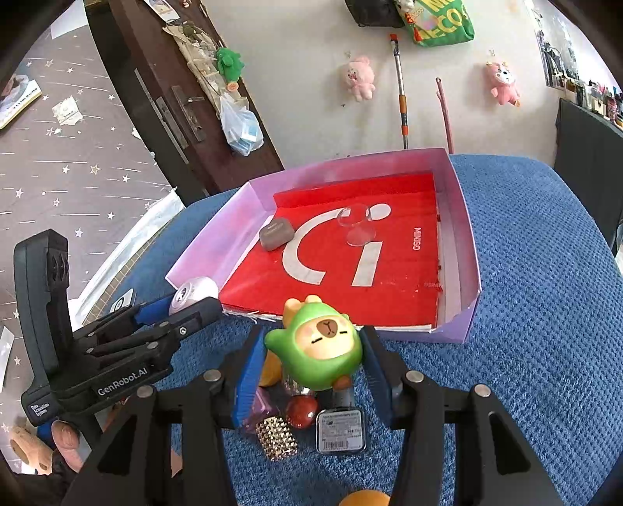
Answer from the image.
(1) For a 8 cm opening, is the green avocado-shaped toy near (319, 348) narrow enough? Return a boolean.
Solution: True
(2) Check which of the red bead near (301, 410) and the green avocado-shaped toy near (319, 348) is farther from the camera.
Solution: The red bead is more distant.
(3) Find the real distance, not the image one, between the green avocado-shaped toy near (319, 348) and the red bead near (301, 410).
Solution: Roughly 8.4 cm.
